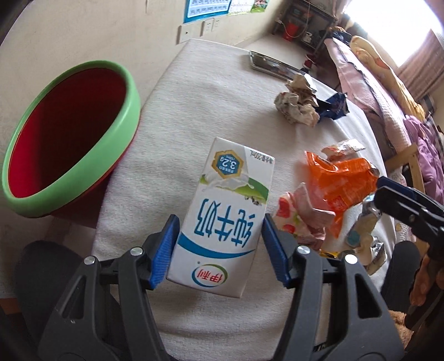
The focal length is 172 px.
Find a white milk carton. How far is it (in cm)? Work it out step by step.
Position in the image: (222, 219)
Endpoints: (189, 207), (261, 231)
Size in pixels = √((261 - 189)² + (231 - 207)²) = 76 px
Real size ≈ 5.0 cm
Depth = focal length × real size / size in pixels = 172 × 5.0 / 76 = 11.3 cm
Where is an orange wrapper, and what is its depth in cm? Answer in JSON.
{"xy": [341, 177], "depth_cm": 17.9}
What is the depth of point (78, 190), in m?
0.113
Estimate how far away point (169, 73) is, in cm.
22.7
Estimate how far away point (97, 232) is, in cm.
12.8
